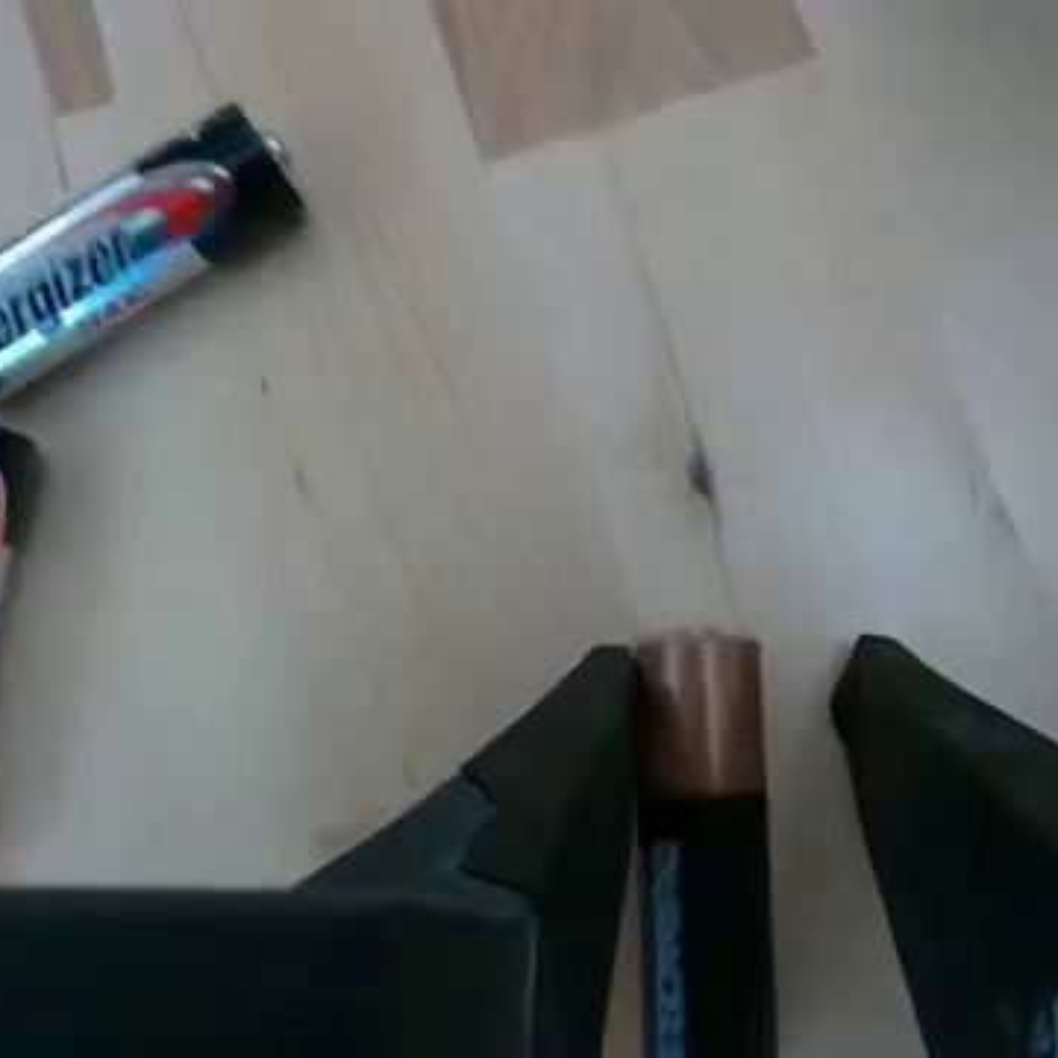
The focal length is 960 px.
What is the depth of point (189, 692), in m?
0.10
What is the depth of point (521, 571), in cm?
10.0
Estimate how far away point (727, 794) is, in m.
0.09
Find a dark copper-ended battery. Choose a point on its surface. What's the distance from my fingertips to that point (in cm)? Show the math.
Where the fingertips would meet: at (740, 702), depth ≈ 10.9 cm
Dark copper-ended battery: at (697, 771), depth ≈ 9.2 cm
Forward = object depth - fingertip depth = 9.2 - 10.9 = -1.7 cm
Right of the fingertips ≈ -0.6 cm
Down from the fingertips ≈ 0.4 cm
Total distance = sqrt(forward^2 + right^2 + down^2) = sqrt((-1.7)^2 + (-0.6)^2 + 0.4^2) = 1.8 cm
